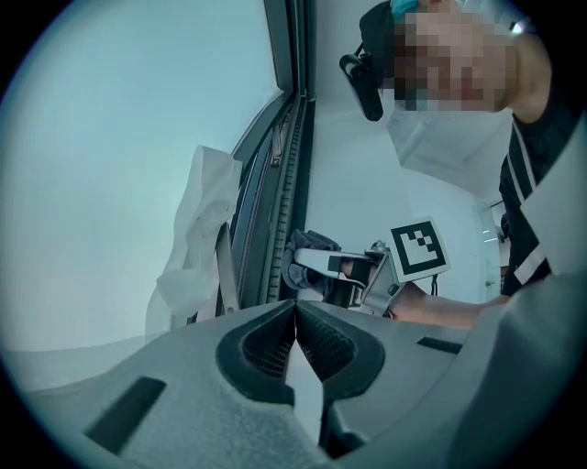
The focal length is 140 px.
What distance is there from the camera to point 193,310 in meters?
0.152

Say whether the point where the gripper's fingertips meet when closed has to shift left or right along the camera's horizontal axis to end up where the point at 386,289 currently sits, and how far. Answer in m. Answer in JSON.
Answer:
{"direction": "right", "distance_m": 0.083}

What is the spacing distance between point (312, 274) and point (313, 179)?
0.231m

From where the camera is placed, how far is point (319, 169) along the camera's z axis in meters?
0.325

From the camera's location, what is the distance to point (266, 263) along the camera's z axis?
0.214 metres

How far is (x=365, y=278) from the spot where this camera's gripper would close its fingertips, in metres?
0.079

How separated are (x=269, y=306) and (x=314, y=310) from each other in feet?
0.107

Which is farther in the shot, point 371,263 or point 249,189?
point 249,189

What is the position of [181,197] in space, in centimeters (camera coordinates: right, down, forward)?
(-17.4, -5.4, 17.6)

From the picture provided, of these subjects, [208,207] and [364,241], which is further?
[364,241]

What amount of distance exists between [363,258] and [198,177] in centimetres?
26.2

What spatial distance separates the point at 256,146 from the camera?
270mm

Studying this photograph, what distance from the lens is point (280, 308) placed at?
9.0cm

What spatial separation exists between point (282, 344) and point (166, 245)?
0.205 meters

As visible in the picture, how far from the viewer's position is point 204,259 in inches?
7.24

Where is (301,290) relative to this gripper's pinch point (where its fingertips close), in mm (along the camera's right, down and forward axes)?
(6, 61, 146)

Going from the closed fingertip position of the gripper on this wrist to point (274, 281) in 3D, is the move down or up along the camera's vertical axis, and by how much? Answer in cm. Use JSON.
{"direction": "down", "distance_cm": 2.5}

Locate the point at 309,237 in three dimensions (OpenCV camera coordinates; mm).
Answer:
(25, 9, 215)

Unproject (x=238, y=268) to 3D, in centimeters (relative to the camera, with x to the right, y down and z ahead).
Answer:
(-10.2, 6.9, 24.2)

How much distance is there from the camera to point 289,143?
280 millimetres

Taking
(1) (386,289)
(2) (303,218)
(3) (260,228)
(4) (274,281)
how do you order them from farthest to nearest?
(2) (303,218) → (3) (260,228) → (4) (274,281) → (1) (386,289)

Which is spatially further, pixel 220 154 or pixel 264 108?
pixel 264 108

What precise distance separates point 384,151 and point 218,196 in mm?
439

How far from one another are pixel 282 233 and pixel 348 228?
0.141 metres

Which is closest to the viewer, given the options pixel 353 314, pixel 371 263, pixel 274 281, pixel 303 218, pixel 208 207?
pixel 353 314

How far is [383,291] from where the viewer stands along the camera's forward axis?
115 mm

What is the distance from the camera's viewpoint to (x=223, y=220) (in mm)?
200
